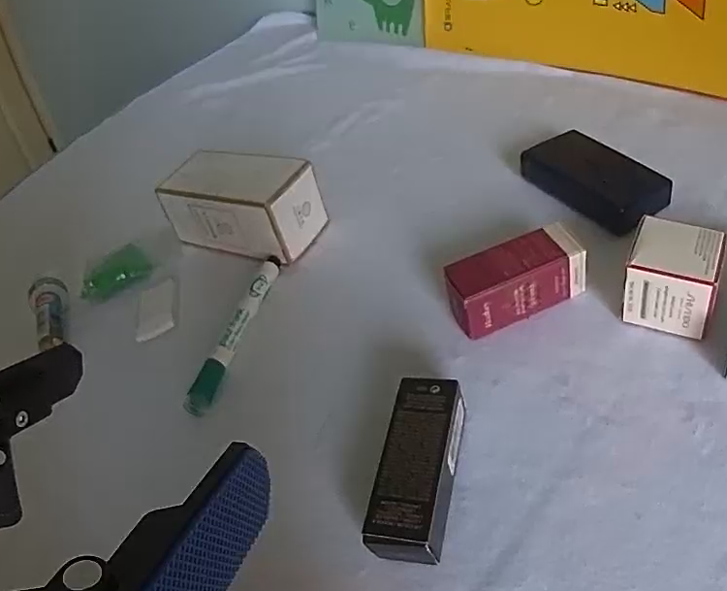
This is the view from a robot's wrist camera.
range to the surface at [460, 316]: 293 mm
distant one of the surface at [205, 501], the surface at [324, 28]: the surface at [324, 28]
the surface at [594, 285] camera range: 299 mm
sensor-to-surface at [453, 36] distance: 551 mm
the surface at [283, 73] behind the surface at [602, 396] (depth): 380 mm
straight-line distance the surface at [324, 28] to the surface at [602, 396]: 591 mm
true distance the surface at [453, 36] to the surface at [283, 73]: 195 mm
